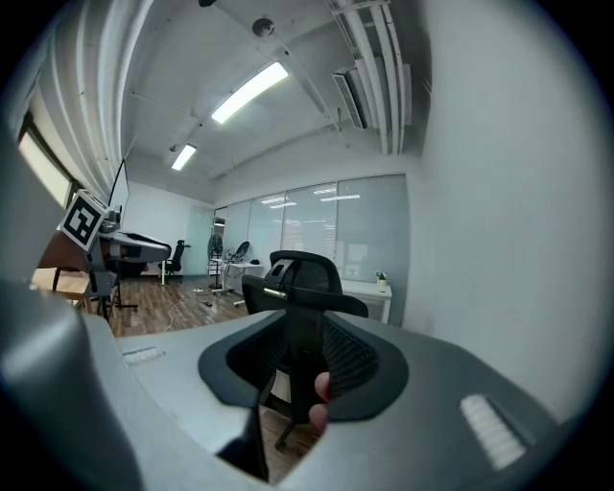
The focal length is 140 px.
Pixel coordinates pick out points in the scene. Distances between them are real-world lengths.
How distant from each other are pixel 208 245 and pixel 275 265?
12.718 ft

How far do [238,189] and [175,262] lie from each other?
8.432 feet

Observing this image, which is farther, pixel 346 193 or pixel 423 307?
pixel 346 193

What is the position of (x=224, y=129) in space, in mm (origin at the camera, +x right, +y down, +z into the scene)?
(-1568, -2174, 2167)

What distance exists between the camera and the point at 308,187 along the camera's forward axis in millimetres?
2541

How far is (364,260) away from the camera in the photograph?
1955 millimetres

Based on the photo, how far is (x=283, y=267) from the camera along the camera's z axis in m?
0.46

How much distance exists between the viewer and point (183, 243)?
3262 mm

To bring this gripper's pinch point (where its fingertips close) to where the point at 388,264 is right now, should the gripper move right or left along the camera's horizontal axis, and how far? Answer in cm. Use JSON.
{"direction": "right", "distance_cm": 111.4}

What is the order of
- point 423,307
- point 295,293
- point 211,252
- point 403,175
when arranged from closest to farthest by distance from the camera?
point 295,293, point 423,307, point 403,175, point 211,252

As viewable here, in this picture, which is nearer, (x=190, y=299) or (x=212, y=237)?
(x=190, y=299)

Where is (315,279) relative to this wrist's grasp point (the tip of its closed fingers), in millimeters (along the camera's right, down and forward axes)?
(41, 78, 397)

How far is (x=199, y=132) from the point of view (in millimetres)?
2069

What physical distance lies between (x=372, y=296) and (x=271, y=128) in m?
3.14

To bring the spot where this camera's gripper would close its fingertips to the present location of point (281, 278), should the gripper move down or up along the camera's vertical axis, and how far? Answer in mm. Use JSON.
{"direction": "down", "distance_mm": 53}

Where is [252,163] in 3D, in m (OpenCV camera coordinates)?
(-1.398, -2.104, 3.465)

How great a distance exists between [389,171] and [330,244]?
4.647ft

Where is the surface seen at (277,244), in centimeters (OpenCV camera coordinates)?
(-53.4, 2.8, 276.4)

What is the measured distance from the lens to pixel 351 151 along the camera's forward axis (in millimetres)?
2149

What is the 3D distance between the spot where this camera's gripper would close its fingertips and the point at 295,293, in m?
0.32

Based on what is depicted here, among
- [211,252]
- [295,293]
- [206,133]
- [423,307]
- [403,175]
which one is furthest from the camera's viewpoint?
[211,252]

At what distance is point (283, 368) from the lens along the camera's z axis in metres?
0.45

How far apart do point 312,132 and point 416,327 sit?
12.071 ft

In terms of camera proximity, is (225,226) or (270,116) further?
(225,226)

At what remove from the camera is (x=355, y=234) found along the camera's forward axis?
2053 millimetres

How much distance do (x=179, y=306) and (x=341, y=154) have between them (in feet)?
12.36

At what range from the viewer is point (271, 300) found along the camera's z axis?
499mm
